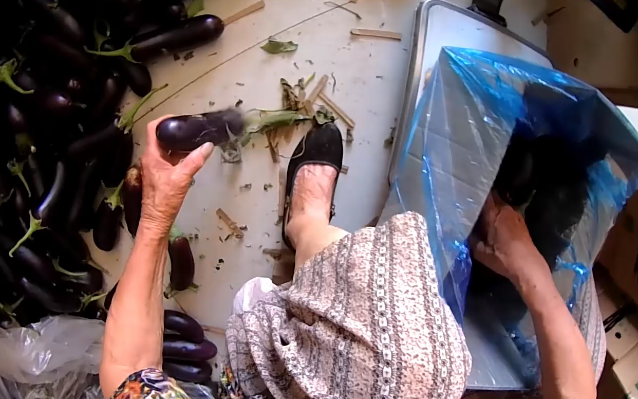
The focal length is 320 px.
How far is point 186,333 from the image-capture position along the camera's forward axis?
25.93 inches

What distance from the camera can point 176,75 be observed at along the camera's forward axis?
50.8cm

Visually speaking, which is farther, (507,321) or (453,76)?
(507,321)

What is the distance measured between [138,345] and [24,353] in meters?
0.36

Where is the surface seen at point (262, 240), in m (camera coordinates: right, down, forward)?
(-0.113, 0.082, 0.621)

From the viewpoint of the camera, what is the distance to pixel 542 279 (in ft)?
0.90

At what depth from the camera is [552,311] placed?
0.835ft

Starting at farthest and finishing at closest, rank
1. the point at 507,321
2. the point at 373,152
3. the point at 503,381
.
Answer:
the point at 373,152 > the point at 507,321 > the point at 503,381

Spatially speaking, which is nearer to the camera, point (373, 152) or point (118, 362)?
point (118, 362)

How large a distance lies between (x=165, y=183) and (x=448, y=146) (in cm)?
31.9

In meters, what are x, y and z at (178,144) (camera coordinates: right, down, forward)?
(-0.166, -0.069, 0.349)

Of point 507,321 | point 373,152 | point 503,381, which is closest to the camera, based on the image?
point 503,381

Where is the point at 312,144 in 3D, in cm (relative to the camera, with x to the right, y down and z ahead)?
(-0.9, -9.3, 53.4)

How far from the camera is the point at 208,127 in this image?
367 mm

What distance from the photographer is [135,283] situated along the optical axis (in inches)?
12.82

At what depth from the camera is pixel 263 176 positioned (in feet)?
1.90

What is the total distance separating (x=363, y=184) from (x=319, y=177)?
0.10 m

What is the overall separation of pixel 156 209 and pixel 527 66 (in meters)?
0.45

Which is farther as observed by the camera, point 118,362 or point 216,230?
point 216,230

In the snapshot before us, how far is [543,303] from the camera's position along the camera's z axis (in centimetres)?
26.2

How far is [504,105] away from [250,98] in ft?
1.35

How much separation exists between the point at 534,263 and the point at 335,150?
37.1 cm

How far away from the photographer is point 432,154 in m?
0.29
